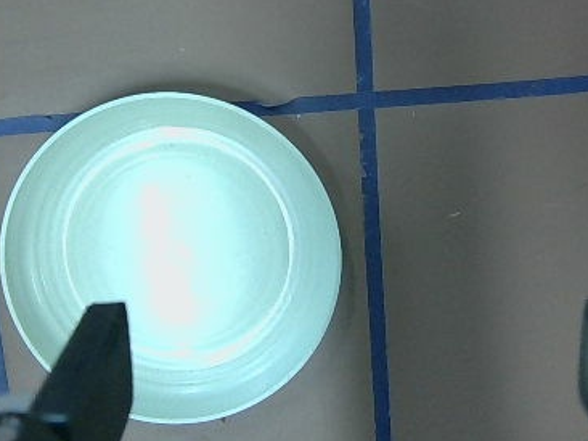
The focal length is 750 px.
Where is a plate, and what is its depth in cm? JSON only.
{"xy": [167, 205], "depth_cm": 44.4}
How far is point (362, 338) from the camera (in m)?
0.468
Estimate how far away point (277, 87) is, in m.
0.441
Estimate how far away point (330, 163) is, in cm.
44.9
